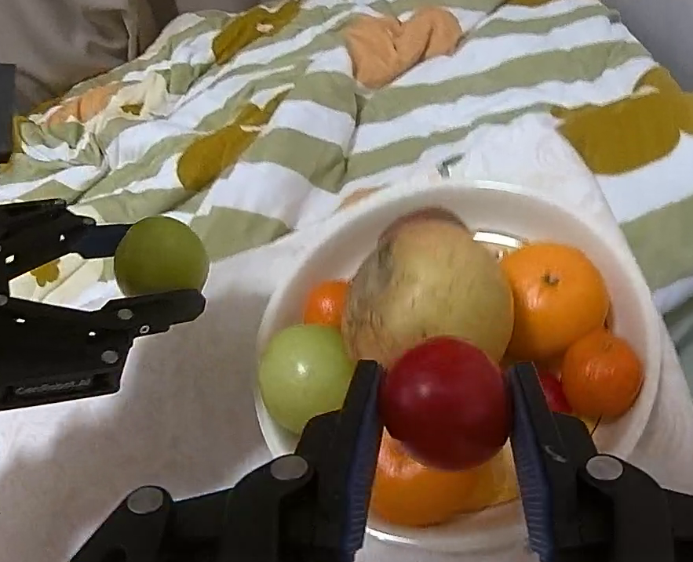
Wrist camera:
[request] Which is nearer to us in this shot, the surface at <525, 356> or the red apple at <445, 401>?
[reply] The red apple at <445, 401>.
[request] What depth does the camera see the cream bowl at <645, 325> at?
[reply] 18.9 centimetres.
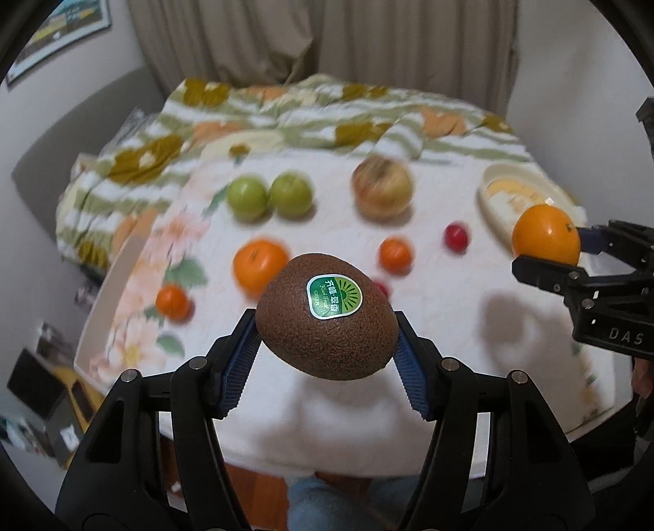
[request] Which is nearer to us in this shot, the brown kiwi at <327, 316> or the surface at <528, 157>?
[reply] The brown kiwi at <327, 316>.
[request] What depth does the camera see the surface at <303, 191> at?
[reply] 27.8 centimetres.
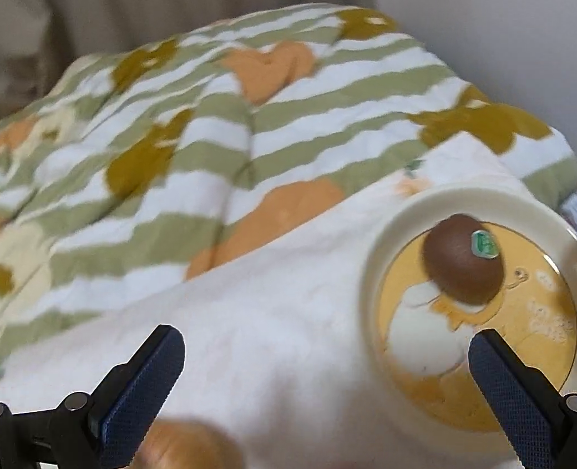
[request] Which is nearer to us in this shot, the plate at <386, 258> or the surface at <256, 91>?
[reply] The plate at <386, 258>.
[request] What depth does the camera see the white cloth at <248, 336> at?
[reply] 23.3 centimetres.
